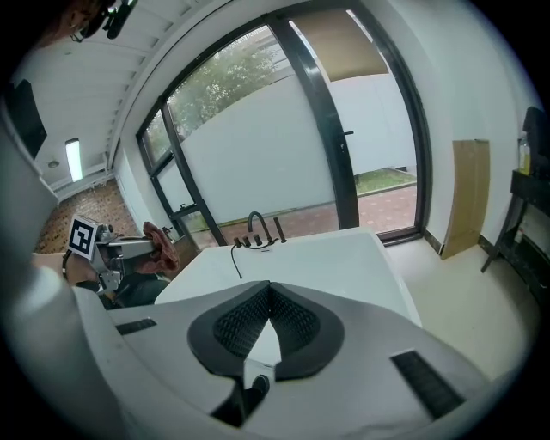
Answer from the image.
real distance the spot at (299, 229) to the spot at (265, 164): 0.714 m
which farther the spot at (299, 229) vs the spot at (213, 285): the spot at (299, 229)
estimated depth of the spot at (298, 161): 1.027 m
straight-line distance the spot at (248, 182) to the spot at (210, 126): 0.702 m
